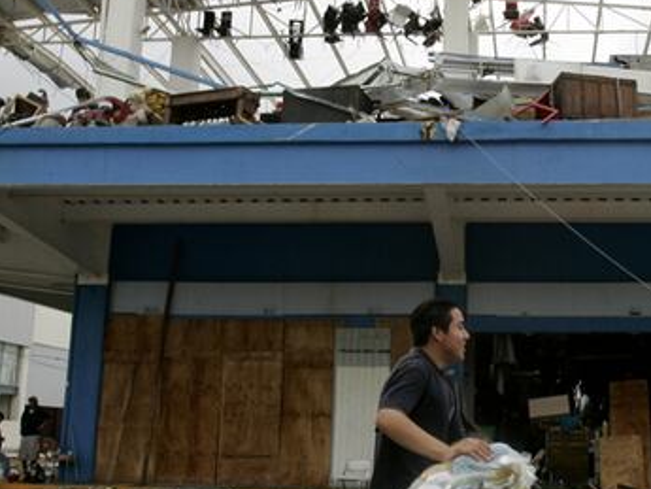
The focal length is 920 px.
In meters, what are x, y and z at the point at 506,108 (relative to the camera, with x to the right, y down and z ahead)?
(2.57, -1.92, 12.87)

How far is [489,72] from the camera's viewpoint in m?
13.8

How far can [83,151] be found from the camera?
1331 centimetres

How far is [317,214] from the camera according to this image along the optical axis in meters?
15.2

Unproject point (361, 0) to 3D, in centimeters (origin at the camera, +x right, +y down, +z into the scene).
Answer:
(78, -504, 1925)

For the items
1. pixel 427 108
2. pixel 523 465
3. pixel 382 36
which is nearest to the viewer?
pixel 523 465

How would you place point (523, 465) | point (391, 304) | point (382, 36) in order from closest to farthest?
point (523, 465) → point (391, 304) → point (382, 36)

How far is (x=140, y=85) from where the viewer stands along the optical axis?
661 inches

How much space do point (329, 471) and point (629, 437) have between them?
4.78m

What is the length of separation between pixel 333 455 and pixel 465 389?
2381 millimetres

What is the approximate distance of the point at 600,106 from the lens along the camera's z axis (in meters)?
12.4

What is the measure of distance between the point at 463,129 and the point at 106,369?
7.69m

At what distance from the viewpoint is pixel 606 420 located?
14737 mm

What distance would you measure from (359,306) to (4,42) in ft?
35.7

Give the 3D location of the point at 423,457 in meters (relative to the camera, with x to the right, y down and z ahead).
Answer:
(0.38, 0.82, 3.55)

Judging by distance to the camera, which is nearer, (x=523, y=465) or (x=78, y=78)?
(x=523, y=465)

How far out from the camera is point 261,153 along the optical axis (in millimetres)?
12877

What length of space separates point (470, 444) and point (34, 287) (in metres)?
18.7

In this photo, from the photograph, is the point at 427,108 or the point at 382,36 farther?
the point at 382,36

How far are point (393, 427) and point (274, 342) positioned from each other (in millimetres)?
12204

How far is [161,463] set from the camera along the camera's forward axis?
15.5 meters

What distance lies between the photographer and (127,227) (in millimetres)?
16586

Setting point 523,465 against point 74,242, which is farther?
point 74,242
